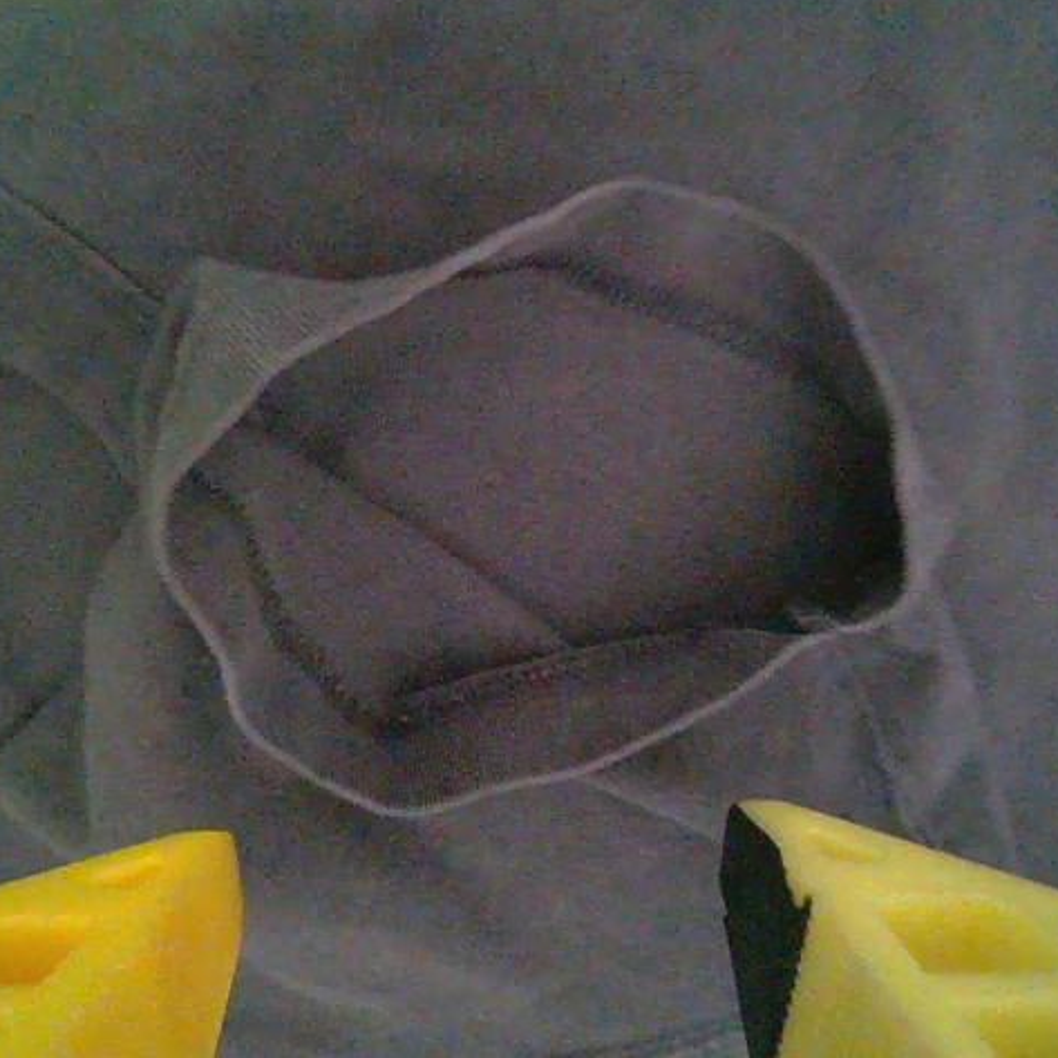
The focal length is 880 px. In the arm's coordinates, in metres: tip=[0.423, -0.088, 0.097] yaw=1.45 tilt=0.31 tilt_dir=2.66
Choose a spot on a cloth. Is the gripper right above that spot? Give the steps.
Cloth: pixel (430, 508)
Spot straight below the gripper: (435, 636)
Gap right in the image: about 0.000 m
Gap up in the image: about 0.025 m
Image right, in the arm's axes = (cos(yaw), sin(yaw)) = (cos(1.45), sin(1.45)) = (0.121, 0.993)
Image up, in the arm's axes = (-sin(yaw), cos(yaw)) = (-0.993, 0.121)
Move = gap right * image right + gap up * image up = 0.000 * (0.121, 0.993) + 0.025 * (-0.993, 0.121) = (-0.025, 0.003) m
Target = tip + move = (0.423, -0.088) + (-0.025, 0.003) = (0.398, -0.085) m
Distance to move = sqrt((-0.025)^2 + 0.003^2) = 0.025 m
Lined up (within 0.02 m)? 0.025 >= 0.02, so no
